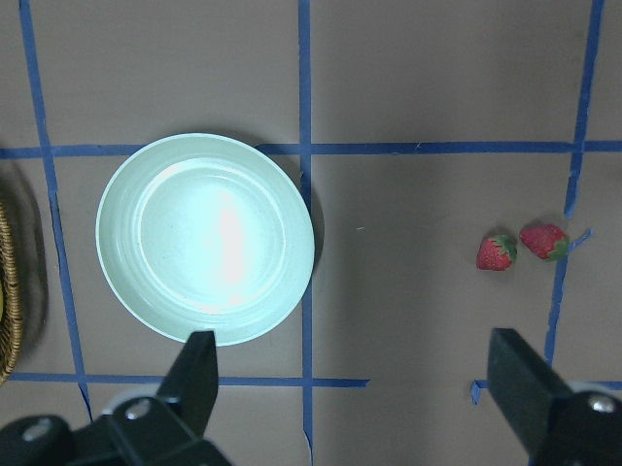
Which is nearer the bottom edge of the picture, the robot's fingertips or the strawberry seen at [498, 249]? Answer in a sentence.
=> The robot's fingertips are nearer the bottom of the picture than the strawberry seen at [498, 249].
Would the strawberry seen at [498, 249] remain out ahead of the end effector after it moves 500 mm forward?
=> no
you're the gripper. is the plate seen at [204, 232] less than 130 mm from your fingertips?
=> no
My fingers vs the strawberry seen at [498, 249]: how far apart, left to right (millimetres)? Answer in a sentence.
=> In the left-right direction, the strawberry seen at [498, 249] is displaced from the claw by 138 mm to the right.
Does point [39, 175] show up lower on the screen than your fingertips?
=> No.
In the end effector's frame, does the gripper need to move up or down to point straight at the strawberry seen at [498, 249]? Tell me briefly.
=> It's down.
